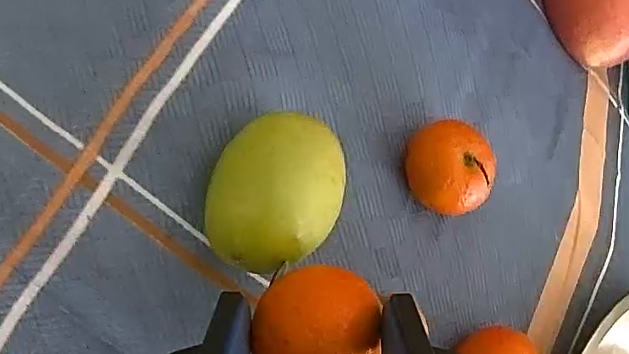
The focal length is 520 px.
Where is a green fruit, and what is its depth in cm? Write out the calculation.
Position in the image: (274, 194)
Endpoints: (251, 270), (300, 113)
Apparent span = sqrt((300 - 251)^2 + (270 - 113)^2) = 164 px
Real span ≈ 4.8 cm
Depth = focal length * real span / apparent span = 520 * 4.8 / 164 = 15.2 cm
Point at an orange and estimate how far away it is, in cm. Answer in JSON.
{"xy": [317, 320], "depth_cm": 11.1}
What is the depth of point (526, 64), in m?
0.260
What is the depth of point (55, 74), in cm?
14.5
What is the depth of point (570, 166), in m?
0.259
